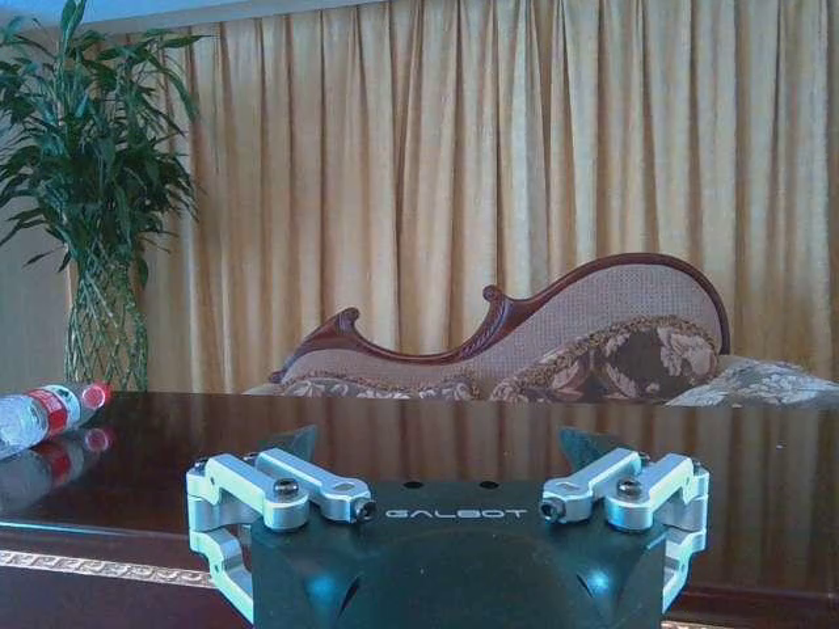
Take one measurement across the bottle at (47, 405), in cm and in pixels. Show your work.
Actual size ~ 5.6 cm
Opposite edges: (40, 387), (59, 432)
Size in pixels = sqrt((59 - 40)**2 + (432 - 387)**2) = 49 px
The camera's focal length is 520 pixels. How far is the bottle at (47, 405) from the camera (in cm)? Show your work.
Distance = focal length * actual size / size in pixels = 520 * 5.6 / 49 = 59.4 cm
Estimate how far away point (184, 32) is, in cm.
266.8
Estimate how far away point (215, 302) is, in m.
2.72
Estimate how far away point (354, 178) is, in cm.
256.2
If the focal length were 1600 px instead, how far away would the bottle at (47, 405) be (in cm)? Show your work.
Distance = focal length * actual size / size in pixels = 1600 * 5.6 / 49 = 182.9 cm
